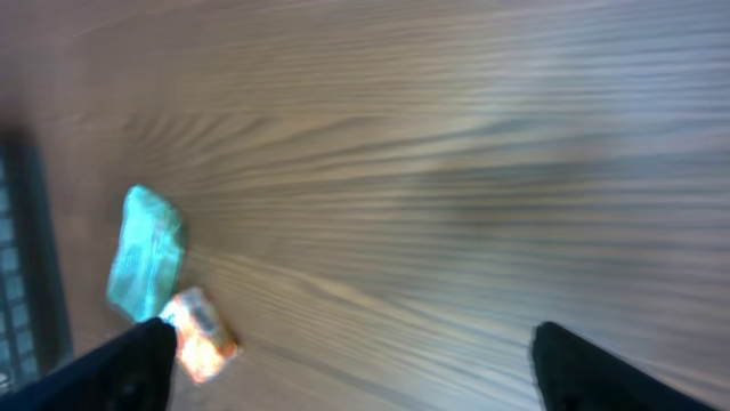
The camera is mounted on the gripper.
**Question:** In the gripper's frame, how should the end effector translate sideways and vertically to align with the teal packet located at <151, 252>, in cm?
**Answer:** Left by 20.0 cm / down by 11.5 cm.

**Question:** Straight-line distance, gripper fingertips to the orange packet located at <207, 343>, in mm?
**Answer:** Around 276 mm.

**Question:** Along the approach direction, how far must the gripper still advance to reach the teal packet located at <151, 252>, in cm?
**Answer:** Around 22.3 cm.

